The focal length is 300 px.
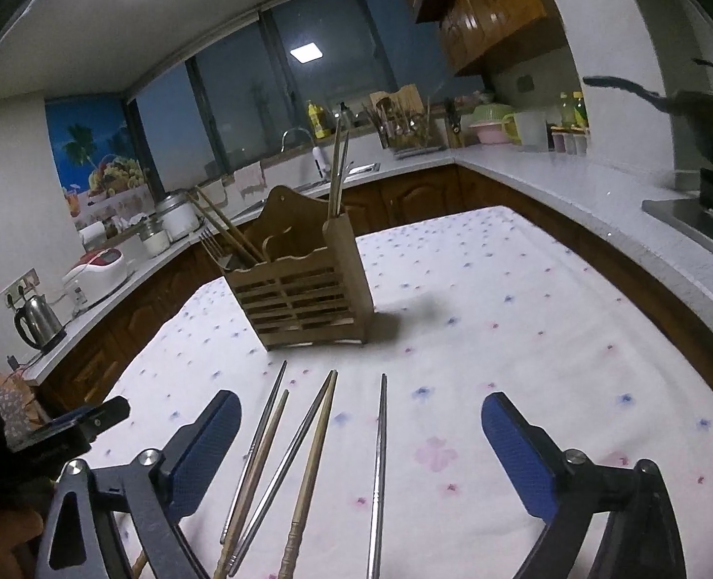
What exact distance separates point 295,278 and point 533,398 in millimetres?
254

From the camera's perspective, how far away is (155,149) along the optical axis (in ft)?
6.308

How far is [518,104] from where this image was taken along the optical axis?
1332 mm

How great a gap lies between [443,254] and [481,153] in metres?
0.939

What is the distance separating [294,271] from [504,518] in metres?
0.285

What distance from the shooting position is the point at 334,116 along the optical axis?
1.722 m

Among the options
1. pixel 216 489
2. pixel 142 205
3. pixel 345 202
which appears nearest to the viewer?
pixel 216 489

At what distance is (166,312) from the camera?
4.122ft

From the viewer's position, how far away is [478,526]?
0.431ft

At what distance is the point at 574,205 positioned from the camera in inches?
15.03

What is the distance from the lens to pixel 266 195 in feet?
6.231

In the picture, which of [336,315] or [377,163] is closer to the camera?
[336,315]

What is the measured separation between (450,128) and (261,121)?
49.90 inches

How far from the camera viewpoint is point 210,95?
1.750m

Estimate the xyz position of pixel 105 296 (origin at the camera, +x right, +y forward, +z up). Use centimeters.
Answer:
(-111.8, 101.4, -1.0)

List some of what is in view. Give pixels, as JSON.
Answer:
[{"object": "dark window", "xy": [255, 110]}]

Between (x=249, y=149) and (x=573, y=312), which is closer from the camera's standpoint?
(x=573, y=312)

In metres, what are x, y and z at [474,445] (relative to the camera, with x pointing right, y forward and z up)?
(0.085, 0.185, -0.110)
